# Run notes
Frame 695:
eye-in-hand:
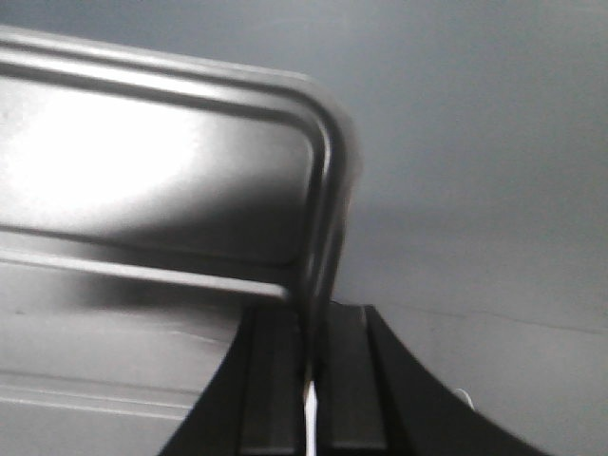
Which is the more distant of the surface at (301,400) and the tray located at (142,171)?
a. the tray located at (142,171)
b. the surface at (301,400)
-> a
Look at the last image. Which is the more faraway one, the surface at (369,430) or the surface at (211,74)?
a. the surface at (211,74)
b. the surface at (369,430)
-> a
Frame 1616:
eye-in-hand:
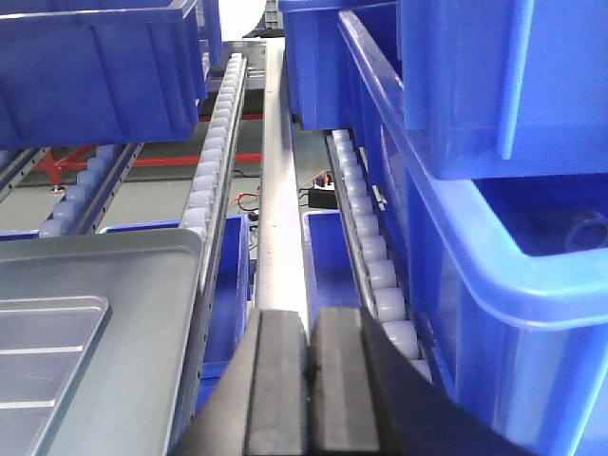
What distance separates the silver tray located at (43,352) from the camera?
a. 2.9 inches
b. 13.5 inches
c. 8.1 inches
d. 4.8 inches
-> b
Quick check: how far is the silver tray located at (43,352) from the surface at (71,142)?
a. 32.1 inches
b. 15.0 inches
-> b
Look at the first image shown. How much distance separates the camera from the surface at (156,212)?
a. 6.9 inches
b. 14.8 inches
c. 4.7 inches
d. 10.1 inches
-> c
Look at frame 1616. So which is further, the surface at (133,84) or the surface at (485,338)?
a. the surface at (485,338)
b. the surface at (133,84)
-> b
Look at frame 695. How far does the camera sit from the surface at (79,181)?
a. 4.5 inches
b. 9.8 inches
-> a
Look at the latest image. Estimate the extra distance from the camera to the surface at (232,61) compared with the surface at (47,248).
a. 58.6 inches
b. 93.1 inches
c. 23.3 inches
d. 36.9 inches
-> c
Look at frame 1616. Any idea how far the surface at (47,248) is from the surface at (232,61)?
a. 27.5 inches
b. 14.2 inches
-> a
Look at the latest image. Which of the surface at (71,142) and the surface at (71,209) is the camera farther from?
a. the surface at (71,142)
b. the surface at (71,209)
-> a
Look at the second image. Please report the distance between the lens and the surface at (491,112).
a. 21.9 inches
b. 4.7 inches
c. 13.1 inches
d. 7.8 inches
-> d
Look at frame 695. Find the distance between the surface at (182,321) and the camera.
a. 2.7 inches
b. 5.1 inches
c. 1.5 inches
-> b
